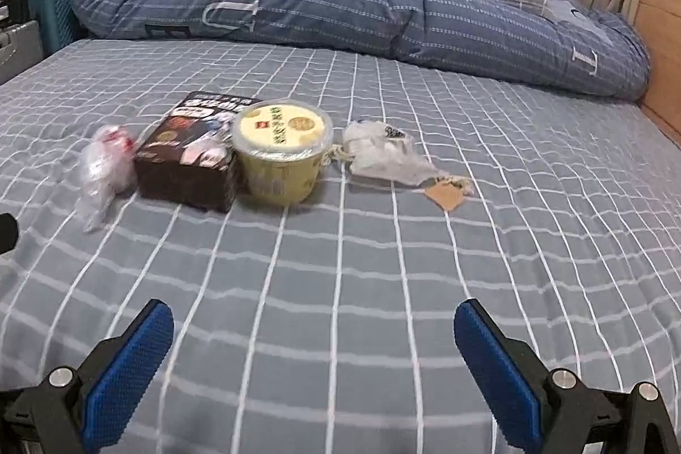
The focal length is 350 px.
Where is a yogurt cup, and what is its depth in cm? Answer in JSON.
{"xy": [281, 139], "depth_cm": 27.7}
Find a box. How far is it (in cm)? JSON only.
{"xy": [186, 162], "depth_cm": 27.4}
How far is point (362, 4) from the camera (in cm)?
70.1
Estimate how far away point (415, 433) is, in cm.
15.7
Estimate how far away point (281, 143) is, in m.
0.274
